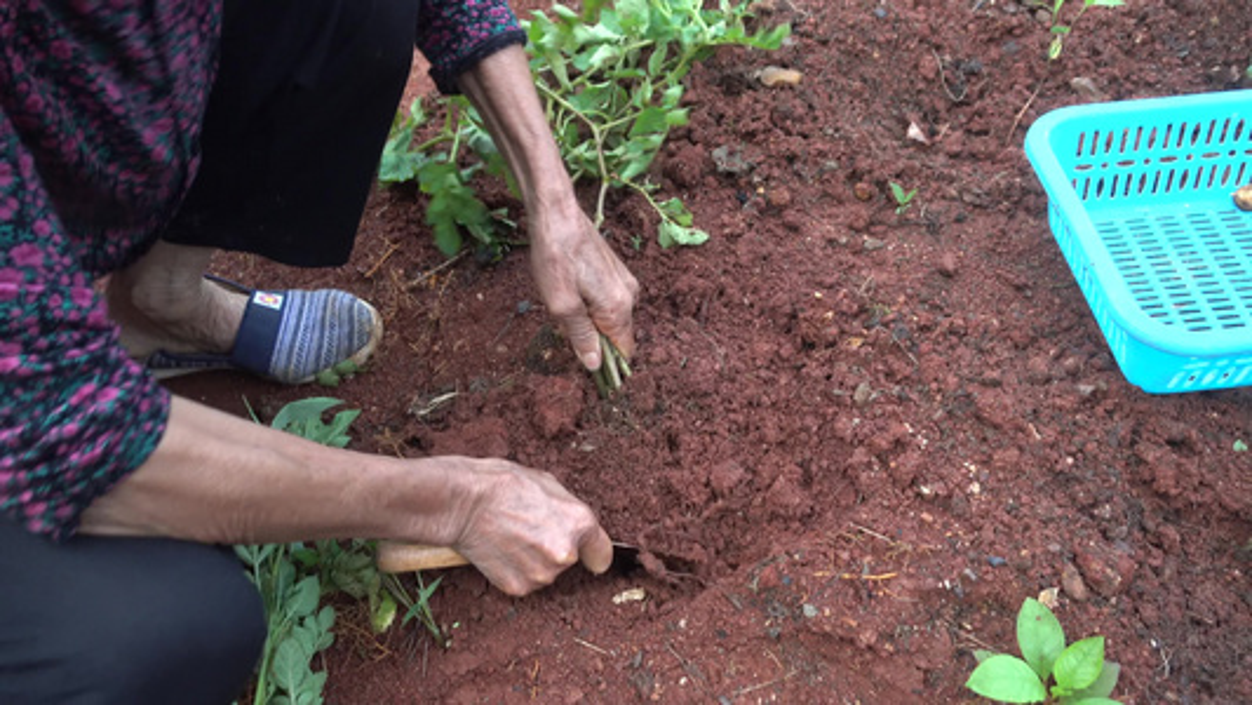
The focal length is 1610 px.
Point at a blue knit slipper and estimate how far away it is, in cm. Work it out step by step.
Location: (290, 339)
Endpoints: (146, 363), (381, 325)
Size in pixels = sqrt((381 - 146)**2 + (363 - 325)**2) = 238 px
True size ~ 22.6 cm
Distance from the camera = focal length * true size / size in pixels = 1610 * 22.6 / 238 = 152.9 cm
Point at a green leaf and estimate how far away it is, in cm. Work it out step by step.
Location: (1039, 635)
Endpoints: (1032, 598), (1046, 677)
Size in pixels = sqrt((1046 - 1032)**2 + (677 - 598)**2) = 80 px
True size ~ 6.1 cm
Distance from the camera = focal length * true size / size in pixels = 1610 * 6.1 / 80 = 122.8 cm
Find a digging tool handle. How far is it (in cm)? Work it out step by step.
Location: (416, 558)
Endpoints: (379, 555), (468, 562)
Size in pixels = sqrt((468 - 379)**2 + (562 - 555)**2) = 89 px
True size ~ 7.1 cm
Distance from the camera = focal length * true size / size in pixels = 1610 * 7.1 / 89 = 128.4 cm
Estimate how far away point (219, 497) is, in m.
1.075
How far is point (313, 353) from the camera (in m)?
1.520
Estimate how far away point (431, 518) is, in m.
1.190
